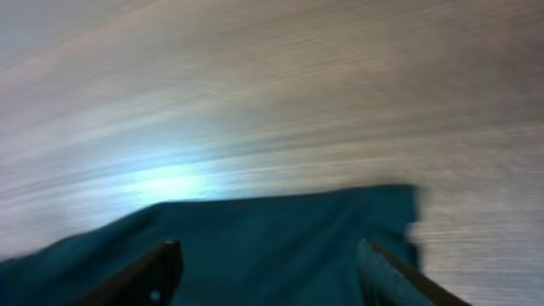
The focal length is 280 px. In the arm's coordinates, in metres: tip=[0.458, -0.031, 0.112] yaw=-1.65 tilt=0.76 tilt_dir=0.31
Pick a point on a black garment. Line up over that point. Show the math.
Black garment: pixel (269, 246)
Going straight down, the gripper lands at: (325, 239)
Error right in the image ≈ -0.046 m
Error up in the image ≈ -0.007 m
Image right, in the arm's axes = (cos(yaw), sin(yaw)) = (cos(-1.65), sin(-1.65)) = (-0.079, -0.997)
Image up, in the arm's axes = (-sin(yaw), cos(yaw)) = (0.997, -0.079)
Move = error right × image right + error up × image up = -0.046 × (-0.079, -0.997) + (-0.007) × (0.997, -0.079) = (-0.003, 0.046) m
New position = tip + move = (0.458, -0.031) + (-0.003, 0.046) = (0.455, 0.015) m
Distance to move = √((-0.003)² + 0.046²) = 0.046 m
Lined up before the move (within 0.02 m)? 0.046 ≥ 0.02, so no
